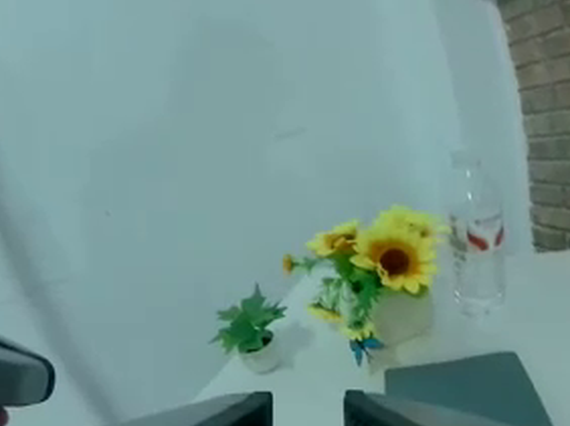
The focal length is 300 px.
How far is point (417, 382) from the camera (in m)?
0.30
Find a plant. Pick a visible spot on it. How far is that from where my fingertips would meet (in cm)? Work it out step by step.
Where the fingertips would meet: at (288, 384), depth ≈ 10.7 cm
Plant: at (247, 324), depth ≈ 39.4 cm
Forward = object depth - fingertip depth = 39.4 - 10.7 = 28.7 cm
Right of the fingertips ≈ -7.2 cm
Down from the fingertips ≈ 5.7 cm
Total distance = √(forward² + right² + down²) = √(28.7² + (-7.2)² + 5.7²) = 30.1 cm
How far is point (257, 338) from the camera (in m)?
0.38
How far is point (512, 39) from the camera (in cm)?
59.2
